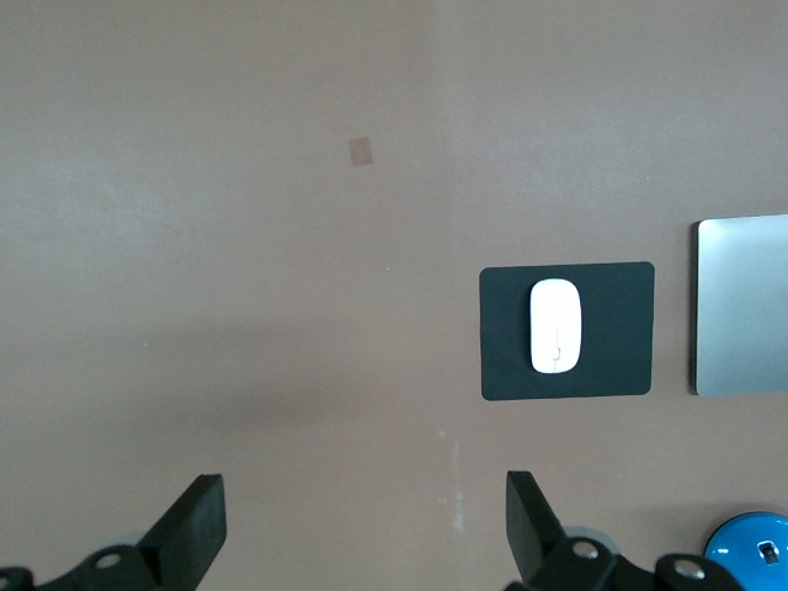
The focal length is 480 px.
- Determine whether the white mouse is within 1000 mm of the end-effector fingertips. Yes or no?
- yes
